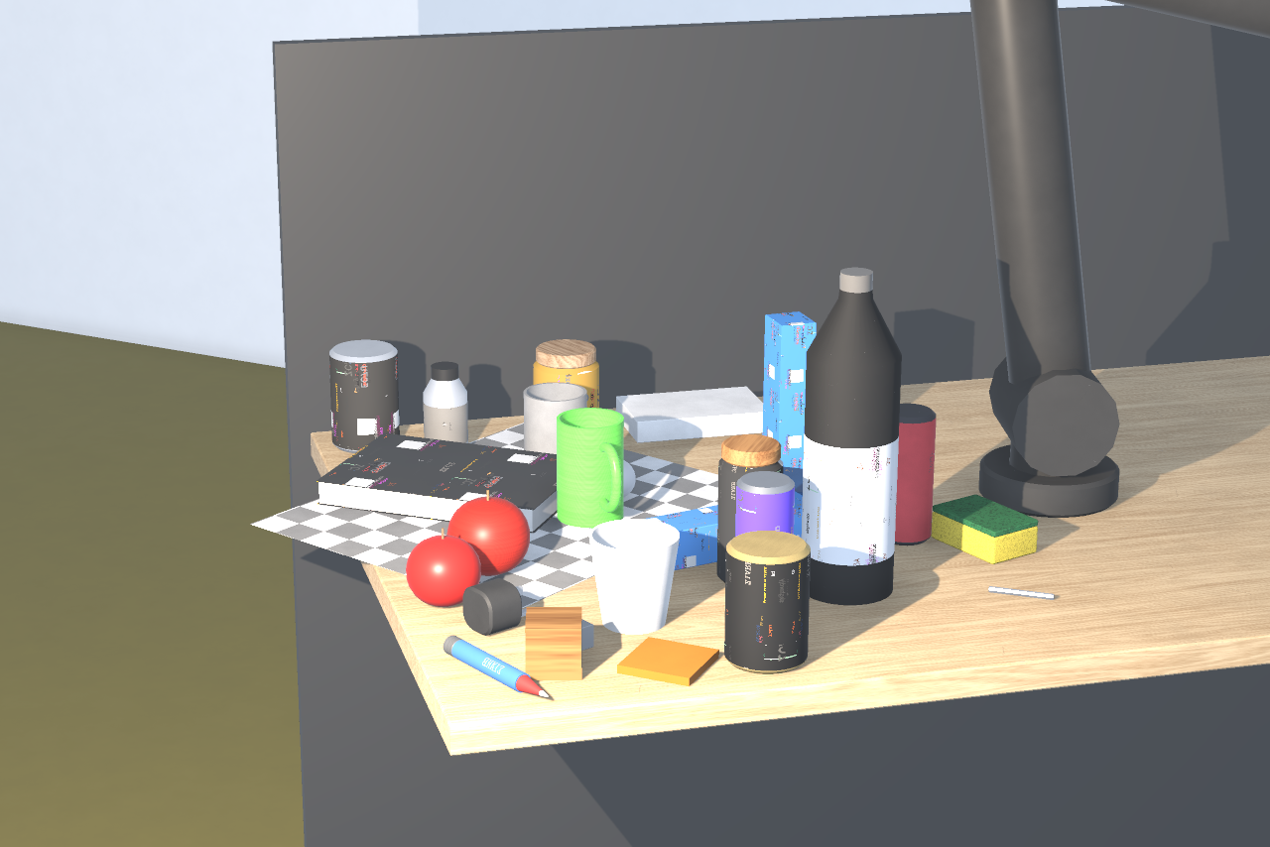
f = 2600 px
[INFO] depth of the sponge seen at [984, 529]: 2.53 metres
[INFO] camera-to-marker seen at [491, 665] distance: 2.26 metres
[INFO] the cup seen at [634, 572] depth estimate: 2.34 metres
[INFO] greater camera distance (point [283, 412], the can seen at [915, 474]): point [283, 412]
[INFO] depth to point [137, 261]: 5.84 metres
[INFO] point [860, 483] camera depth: 2.39 metres
